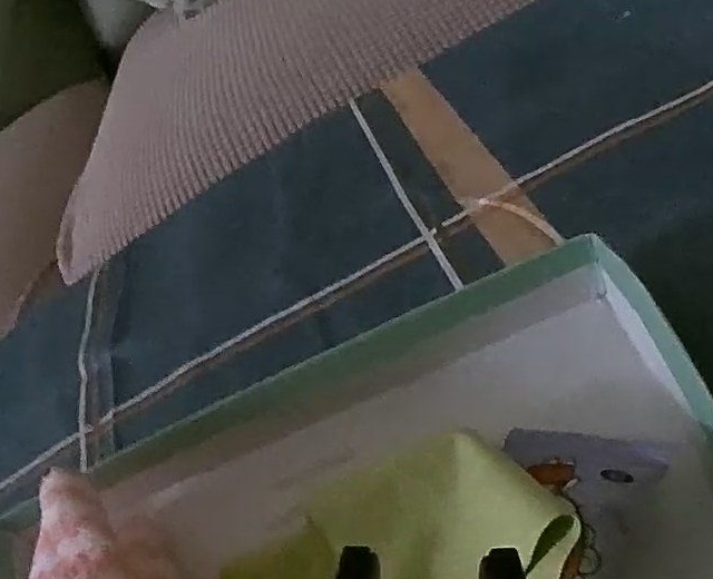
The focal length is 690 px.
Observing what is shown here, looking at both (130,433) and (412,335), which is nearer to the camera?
(412,335)

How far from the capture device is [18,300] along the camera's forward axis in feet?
1.782

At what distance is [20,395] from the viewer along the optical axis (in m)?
0.390

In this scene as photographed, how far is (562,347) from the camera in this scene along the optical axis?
9.09 inches

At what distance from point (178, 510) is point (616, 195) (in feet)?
0.713

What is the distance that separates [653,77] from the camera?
0.295m

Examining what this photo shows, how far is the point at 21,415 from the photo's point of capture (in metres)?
0.376

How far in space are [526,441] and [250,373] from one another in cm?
14.1

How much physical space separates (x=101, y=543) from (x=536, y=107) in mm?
271

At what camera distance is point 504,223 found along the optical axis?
0.928ft

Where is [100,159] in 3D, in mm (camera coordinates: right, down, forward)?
(-239, -126, 605)

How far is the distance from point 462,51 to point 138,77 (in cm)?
41.9

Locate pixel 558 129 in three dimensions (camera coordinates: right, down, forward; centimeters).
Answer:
(9.2, -7.6, 30.4)

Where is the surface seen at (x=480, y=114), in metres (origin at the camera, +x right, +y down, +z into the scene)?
(0.062, -0.091, 0.341)

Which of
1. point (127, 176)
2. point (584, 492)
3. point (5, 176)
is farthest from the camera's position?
point (5, 176)

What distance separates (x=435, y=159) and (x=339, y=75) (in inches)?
6.31

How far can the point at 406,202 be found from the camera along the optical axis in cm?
32.4

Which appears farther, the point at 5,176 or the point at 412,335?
the point at 5,176

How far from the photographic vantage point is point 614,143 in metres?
0.280

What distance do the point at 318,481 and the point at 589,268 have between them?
124 mm

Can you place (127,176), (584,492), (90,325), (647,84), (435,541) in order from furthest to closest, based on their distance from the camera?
1. (127,176)
2. (90,325)
3. (647,84)
4. (435,541)
5. (584,492)

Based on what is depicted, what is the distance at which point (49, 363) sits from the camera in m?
0.396

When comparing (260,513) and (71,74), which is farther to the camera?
(71,74)
